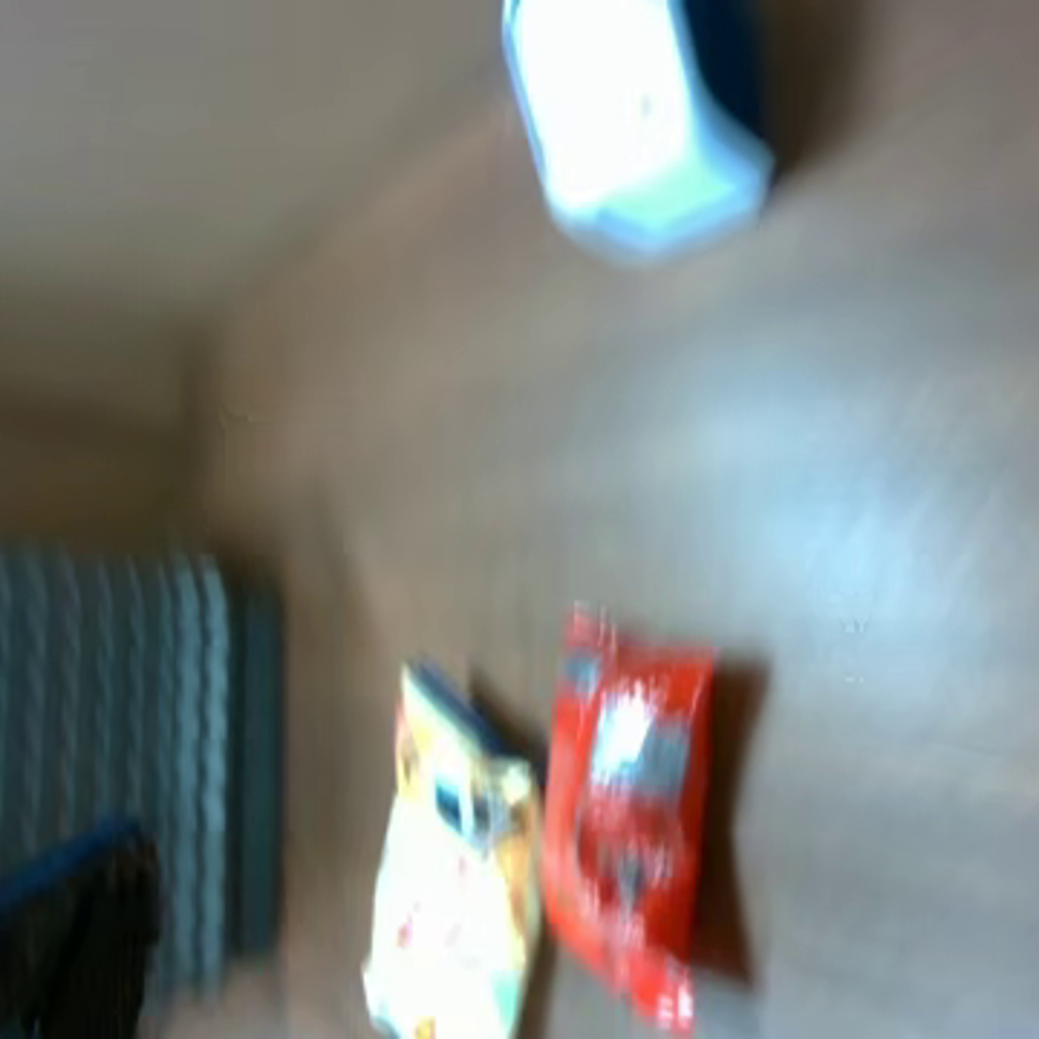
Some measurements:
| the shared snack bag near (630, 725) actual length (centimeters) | 15 |
